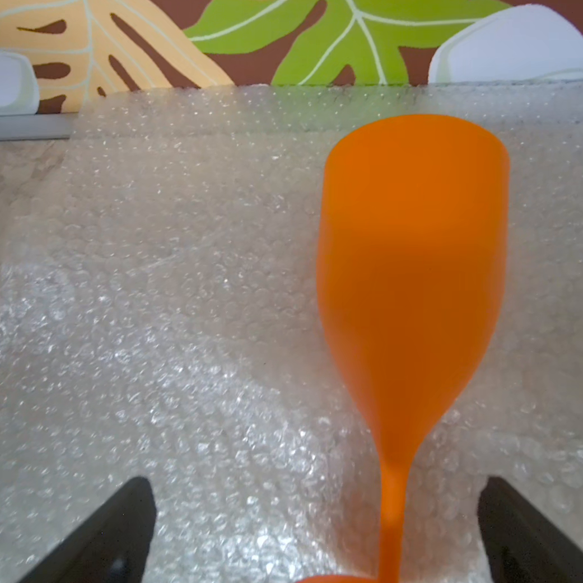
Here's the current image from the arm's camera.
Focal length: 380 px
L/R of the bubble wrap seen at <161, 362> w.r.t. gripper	left
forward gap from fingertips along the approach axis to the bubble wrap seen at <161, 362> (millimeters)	106
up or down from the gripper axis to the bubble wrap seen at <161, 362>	down
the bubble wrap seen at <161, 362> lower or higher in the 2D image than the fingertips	higher
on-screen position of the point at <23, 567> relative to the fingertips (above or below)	below
